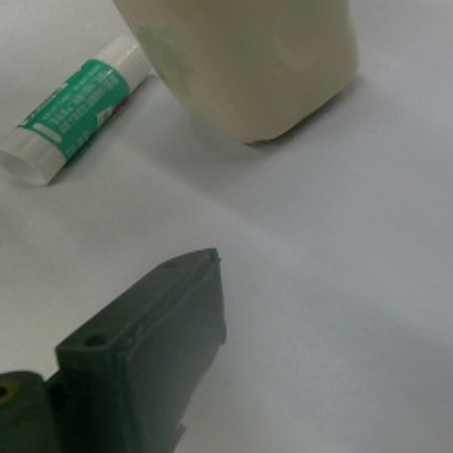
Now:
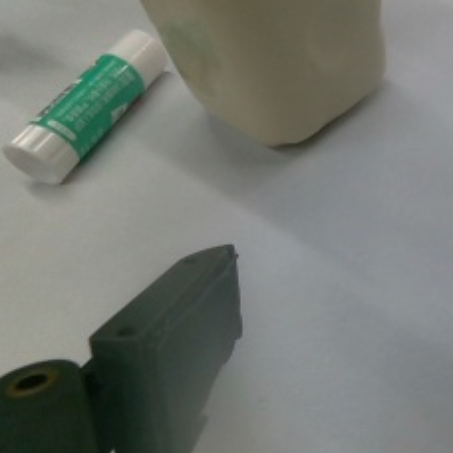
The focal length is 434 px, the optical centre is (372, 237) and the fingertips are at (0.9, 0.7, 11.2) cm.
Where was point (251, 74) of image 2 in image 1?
[221, 74]
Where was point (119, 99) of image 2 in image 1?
[104, 103]
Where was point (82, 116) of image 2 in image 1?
[67, 119]
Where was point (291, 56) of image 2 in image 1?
[258, 56]
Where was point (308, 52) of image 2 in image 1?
[276, 51]
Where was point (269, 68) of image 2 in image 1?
[237, 68]
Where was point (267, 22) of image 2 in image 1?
[232, 24]
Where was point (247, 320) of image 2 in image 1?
[231, 326]
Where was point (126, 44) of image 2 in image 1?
[111, 50]
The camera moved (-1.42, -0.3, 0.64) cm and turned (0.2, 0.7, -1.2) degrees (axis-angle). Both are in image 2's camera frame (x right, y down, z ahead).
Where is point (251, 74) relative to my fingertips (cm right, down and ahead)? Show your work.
Match in image 1: (221, 74)
Lens distortion: small
Corrected for the turn = (221, 74) rotated by (-0.2, -0.7, 1.2) degrees = (219, 72)
Shift in x = 219 - 251 = -32 px
Pixels from centre = 219 - 372 = -153 px
Depth = (focal length * move right - pixels from centre * move ahead) / shift = (434 * (-1.42) - (-153) * 0.64) / (-32) = (-616.28 - (-97.92)) / (-32) = -518.36 / (-32) = 16.2 cm
Right of the camera = (x - centre x) * depth / focal length = (251 - 372) * 16.2 / 434 = -4.5 cm
Down from the camera = (y - centre y) * depth / focal length = (74 - 237) * 16.2 / 434 = -6.1 cm
Offset = (right, down, depth) - fingertips = (-4.5, -6.1, 16.2) - (0.9, 0.7, 11.2) = (-5.4, -6.8, 5.0) cm
Between the fingers? no
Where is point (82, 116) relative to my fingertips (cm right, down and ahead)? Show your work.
Match in image 1: (67, 119)
Lens distortion: small
Corrected for the turn = (67, 119) rotated by (-0.2, -0.7, 1.2) degrees = (62, 113)
Shift in x = 62 - 82 = -20 px
Pixels from centre = 62 - 372 = -310 px
Depth = (focal length * move right - pixels from centre * move ahead) / shift = (434 * (-1.42) - (-310) * 0.64) / (-20) = (-616.28 - (-198.4)) / (-20) = -417.88 / (-20) = 20.9 cm
Right of the camera: about -14.2 cm
Down from the camera: about -5.9 cm
Offset = (right, down, depth) - fingertips = (-14.2, -5.9, 20.9) - (0.9, 0.7, 11.2) = (-15.1, -6.6, 9.7) cm
Between the fingers? no
